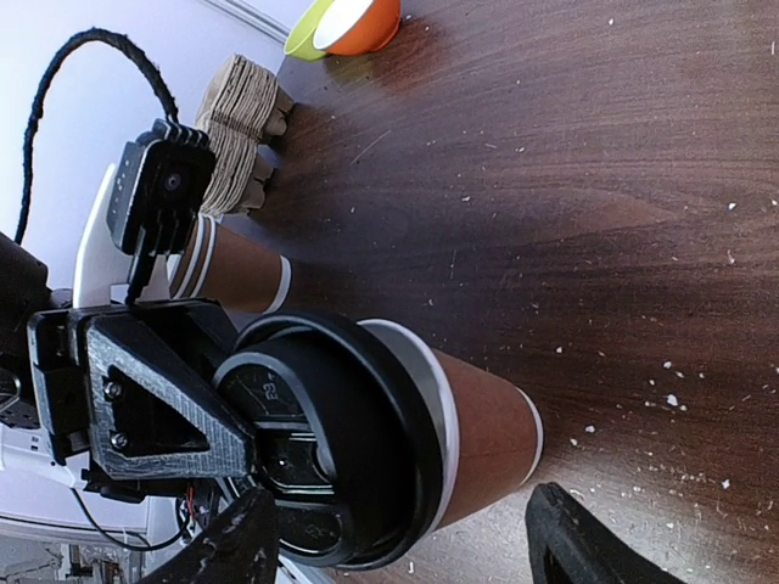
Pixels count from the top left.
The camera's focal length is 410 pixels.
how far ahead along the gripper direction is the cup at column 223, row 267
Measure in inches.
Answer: 10.0 inches in the pointing direction.
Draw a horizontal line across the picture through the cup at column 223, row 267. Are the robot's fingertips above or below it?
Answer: In the picture, the robot's fingertips are below the cup at column 223, row 267.
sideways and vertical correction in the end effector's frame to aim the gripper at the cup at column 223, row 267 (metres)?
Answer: Move the gripper 0.150 metres to the left and 0.029 metres down.
